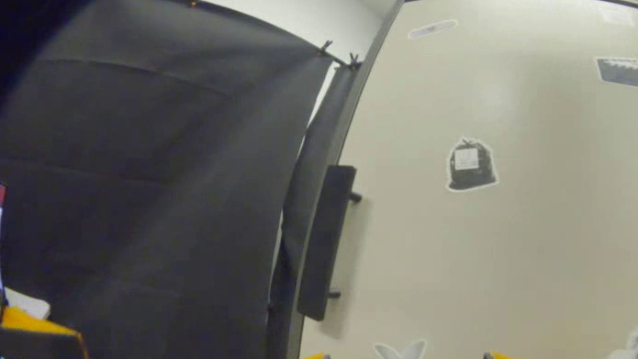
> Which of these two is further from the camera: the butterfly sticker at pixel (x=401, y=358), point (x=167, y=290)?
point (x=167, y=290)
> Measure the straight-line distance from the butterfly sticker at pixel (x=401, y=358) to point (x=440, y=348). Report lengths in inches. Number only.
1.4
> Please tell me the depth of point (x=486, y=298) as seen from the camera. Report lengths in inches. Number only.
6.4
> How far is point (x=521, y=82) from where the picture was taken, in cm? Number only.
20.7
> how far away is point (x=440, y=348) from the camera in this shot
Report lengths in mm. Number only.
168
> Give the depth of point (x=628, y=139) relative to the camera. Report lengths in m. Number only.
0.127
